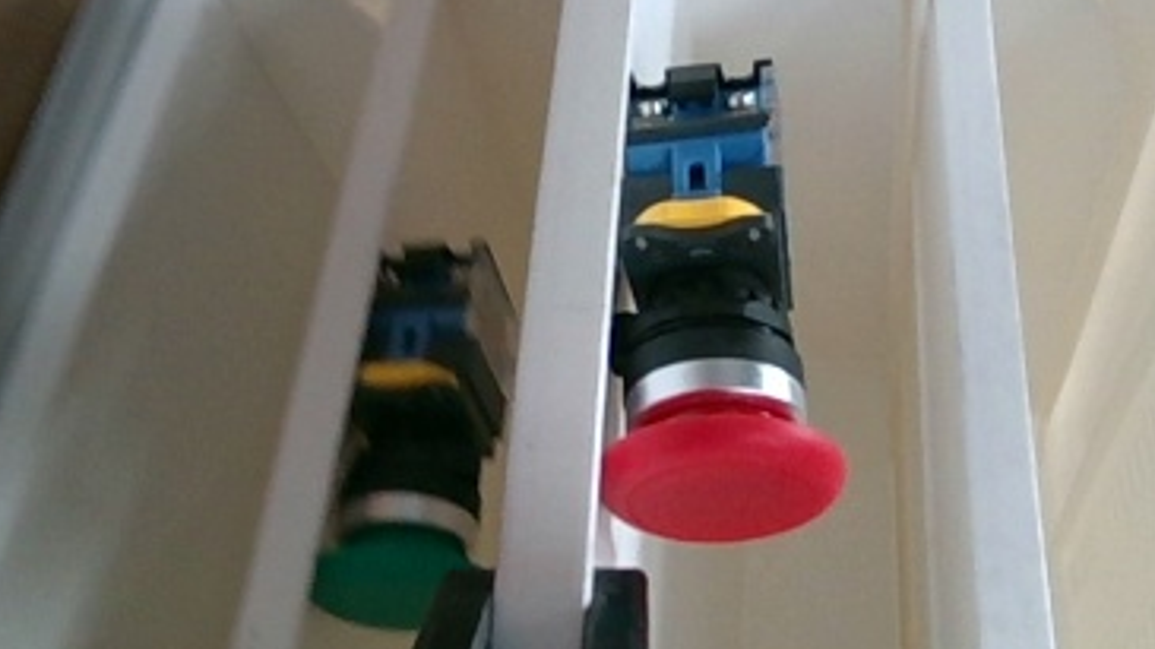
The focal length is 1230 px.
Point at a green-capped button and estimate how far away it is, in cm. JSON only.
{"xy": [403, 466], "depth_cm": 24.4}
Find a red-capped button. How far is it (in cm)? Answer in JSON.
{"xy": [704, 371], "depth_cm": 17.8}
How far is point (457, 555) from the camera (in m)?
0.239
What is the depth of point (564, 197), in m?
0.178
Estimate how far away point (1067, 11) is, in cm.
30.6
